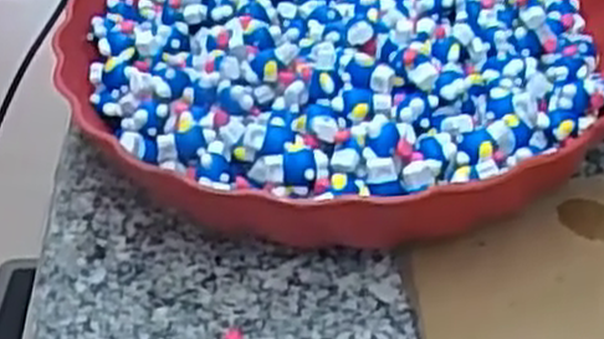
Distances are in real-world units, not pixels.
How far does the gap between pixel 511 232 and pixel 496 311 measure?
45mm

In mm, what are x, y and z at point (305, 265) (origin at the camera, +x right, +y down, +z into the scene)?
(1, 37, 375)

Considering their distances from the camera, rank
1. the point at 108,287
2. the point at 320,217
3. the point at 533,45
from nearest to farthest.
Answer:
the point at 320,217 < the point at 108,287 < the point at 533,45

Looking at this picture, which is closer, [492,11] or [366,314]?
[366,314]

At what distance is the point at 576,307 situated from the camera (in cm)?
34.7

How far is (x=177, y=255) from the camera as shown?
384 millimetres

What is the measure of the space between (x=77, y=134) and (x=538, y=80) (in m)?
0.20

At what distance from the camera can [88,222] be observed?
40.0 cm

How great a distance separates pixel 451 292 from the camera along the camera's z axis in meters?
0.36

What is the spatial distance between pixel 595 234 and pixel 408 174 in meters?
0.09

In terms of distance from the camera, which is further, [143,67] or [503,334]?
[143,67]

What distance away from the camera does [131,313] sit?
1.183ft

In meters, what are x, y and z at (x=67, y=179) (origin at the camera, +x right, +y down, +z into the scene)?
(-0.100, 0.004, 0.422)

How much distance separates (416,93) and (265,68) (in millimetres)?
63

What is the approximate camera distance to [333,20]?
0.42 m

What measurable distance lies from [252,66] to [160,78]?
0.04m

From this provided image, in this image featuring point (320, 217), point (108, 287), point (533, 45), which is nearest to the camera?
point (320, 217)

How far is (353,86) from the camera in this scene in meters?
0.37

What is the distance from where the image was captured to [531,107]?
0.37 metres

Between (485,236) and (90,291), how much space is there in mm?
152

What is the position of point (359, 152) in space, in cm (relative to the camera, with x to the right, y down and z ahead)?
(2.0, -0.6, 34.8)

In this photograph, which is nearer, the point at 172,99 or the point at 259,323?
the point at 259,323

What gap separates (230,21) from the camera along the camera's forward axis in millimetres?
426
